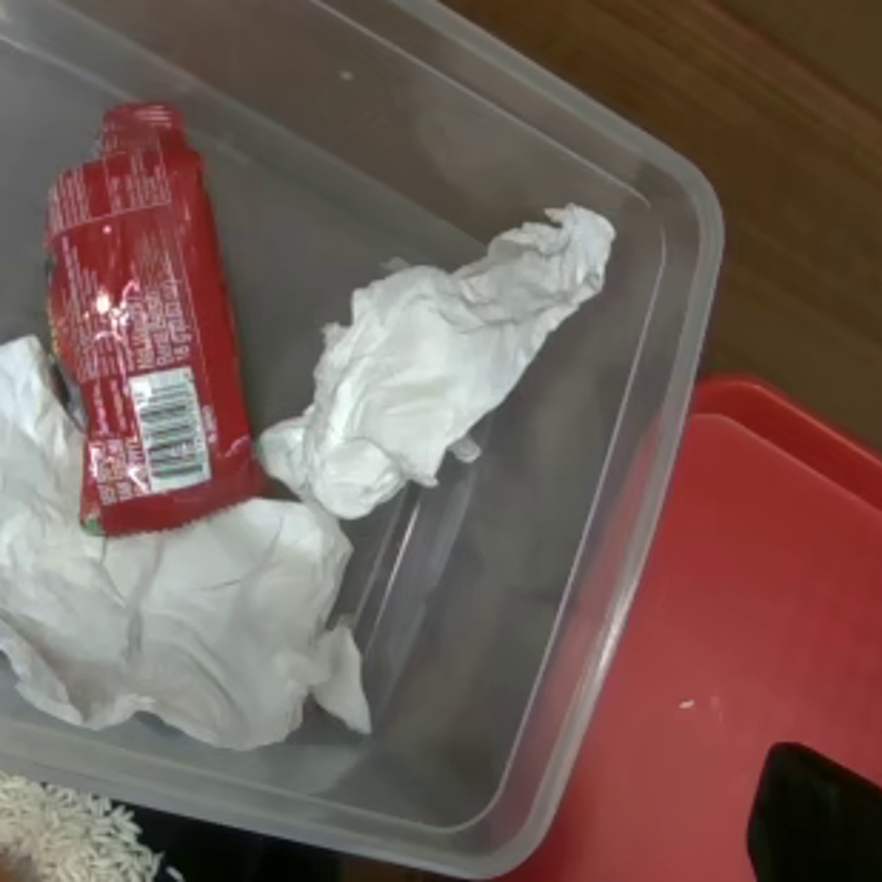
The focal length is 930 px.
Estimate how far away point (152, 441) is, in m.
0.250
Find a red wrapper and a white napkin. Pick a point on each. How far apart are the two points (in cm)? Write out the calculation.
Red wrapper: pixel (141, 303), depth ≈ 24.9 cm
White napkin: pixel (166, 626), depth ≈ 26.0 cm
Offset in the image plane ≈ 8.9 cm
Depth offset = 26.0 - 24.9 = 1.1 cm
Distance = sqrt(offset in the image plane^2 + depth offset^2) = sqrt(8.9^2 + 1.1^2) = 9.0 cm
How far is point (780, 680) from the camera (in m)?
0.377
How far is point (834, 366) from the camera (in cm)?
39.4
